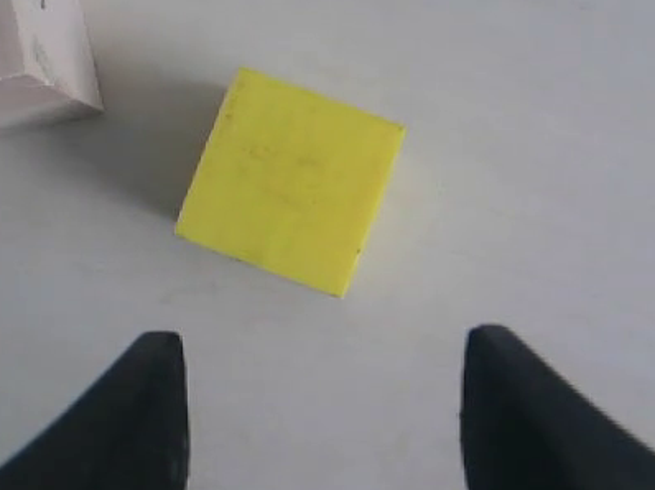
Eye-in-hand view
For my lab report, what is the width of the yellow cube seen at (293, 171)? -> 59 mm.
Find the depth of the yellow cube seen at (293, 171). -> 263 mm.
